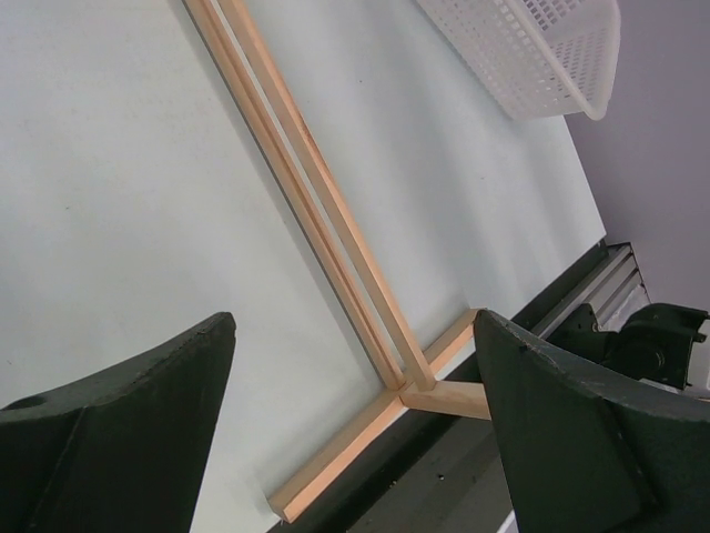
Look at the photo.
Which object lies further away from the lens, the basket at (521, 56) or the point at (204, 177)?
The basket at (521, 56) is farther.
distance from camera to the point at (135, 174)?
Around 28.7 cm.
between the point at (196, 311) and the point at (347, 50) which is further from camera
The farther one is the point at (347, 50).
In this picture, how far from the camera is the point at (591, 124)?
The depth is 71.1 cm.
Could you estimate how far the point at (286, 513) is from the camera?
It's 28.4 cm away.
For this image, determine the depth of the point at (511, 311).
Around 50.8 cm.
